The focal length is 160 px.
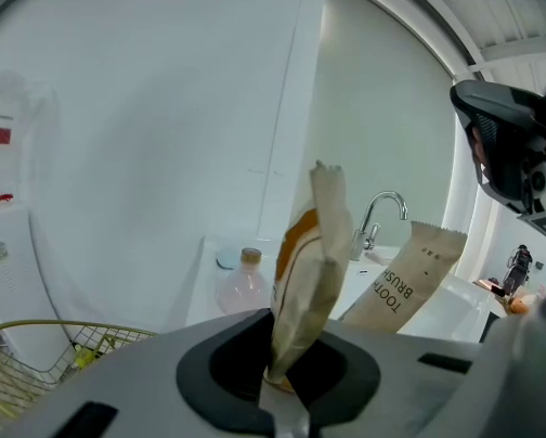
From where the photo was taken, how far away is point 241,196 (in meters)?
0.476

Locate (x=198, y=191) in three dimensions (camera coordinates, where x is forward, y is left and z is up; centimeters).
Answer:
(44.6, 21.2, 8.1)

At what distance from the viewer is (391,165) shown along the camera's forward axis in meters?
0.829

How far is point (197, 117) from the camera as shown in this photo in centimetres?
40.8

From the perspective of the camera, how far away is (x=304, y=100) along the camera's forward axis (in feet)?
1.525

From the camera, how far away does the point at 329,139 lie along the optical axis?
712mm

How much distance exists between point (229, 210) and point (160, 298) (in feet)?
1.324

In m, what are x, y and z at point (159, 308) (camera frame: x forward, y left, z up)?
(0.479, 0.417, -0.322)

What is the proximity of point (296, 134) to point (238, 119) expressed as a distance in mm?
177

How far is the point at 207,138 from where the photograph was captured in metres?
0.426

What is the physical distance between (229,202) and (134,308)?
0.543m

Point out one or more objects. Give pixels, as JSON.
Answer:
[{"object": "paper packet", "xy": [315, 266]}]

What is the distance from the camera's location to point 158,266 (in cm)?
45.2

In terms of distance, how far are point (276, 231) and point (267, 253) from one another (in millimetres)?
81

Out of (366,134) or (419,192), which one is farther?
(419,192)

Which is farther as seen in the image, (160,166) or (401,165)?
(401,165)

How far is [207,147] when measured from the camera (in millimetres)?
431

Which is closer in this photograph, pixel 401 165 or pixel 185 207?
pixel 185 207
